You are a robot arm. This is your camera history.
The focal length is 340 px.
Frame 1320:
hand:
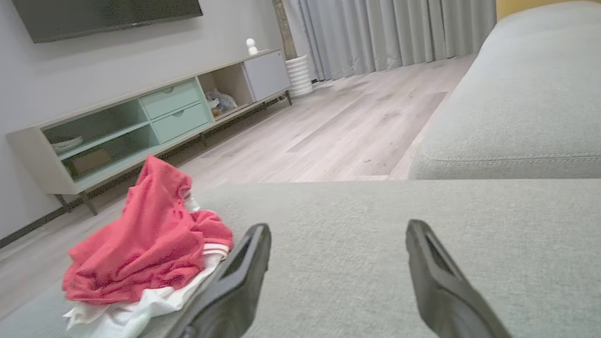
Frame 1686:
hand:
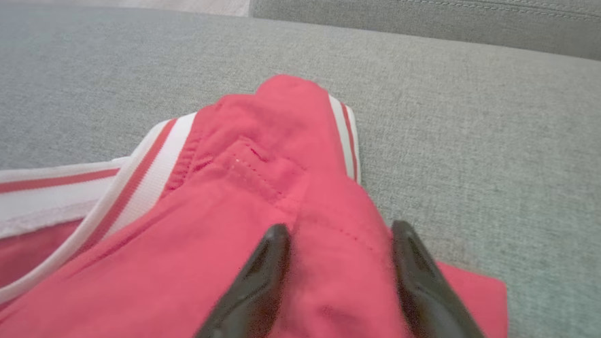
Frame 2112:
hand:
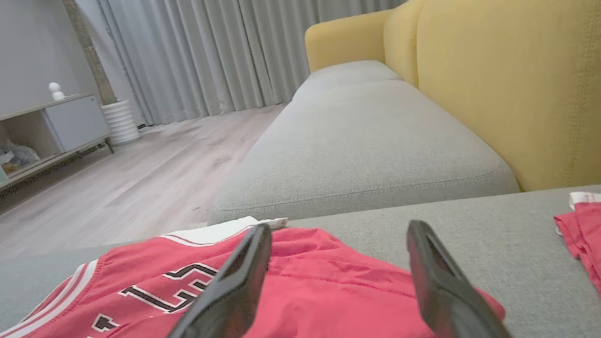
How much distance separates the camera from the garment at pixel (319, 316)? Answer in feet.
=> 0.7 feet
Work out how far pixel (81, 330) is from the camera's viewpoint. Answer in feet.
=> 0.9 feet
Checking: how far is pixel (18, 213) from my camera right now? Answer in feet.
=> 6.6 feet
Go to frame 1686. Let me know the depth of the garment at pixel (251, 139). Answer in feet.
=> 0.5 feet
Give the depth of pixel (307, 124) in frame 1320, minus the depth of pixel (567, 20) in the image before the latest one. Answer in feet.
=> 7.0 feet
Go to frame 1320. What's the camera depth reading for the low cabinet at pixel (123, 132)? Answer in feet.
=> 6.7 feet
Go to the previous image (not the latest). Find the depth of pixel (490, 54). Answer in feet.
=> 0.7 feet
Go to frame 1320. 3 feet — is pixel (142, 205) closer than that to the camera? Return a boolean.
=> true
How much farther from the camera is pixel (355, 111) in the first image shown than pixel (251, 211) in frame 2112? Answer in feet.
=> 5.9 feet
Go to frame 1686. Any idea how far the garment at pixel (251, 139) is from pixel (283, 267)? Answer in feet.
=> 0.2 feet
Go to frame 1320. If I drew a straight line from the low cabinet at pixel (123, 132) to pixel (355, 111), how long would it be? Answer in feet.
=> 4.7 feet
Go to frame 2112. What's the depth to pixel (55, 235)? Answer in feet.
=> 5.2 feet
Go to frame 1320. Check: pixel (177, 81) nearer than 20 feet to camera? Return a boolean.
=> true
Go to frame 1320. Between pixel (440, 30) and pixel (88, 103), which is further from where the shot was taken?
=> pixel (440, 30)
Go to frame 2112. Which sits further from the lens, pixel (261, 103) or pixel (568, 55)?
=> pixel (261, 103)
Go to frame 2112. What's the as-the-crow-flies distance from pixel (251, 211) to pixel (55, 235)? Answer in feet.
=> 4.7 feet
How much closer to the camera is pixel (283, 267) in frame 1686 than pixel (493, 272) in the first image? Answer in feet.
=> 0.4 feet
